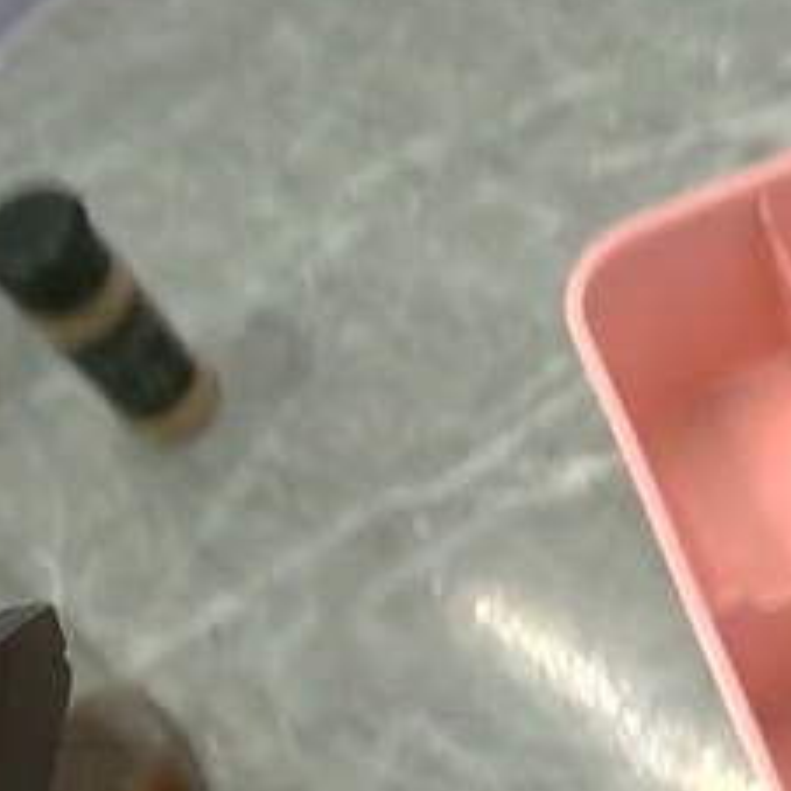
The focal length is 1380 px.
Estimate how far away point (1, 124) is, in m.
0.63
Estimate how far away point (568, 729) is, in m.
0.41
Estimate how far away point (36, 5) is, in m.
0.71
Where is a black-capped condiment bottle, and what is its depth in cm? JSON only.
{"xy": [36, 246], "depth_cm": 42.6}
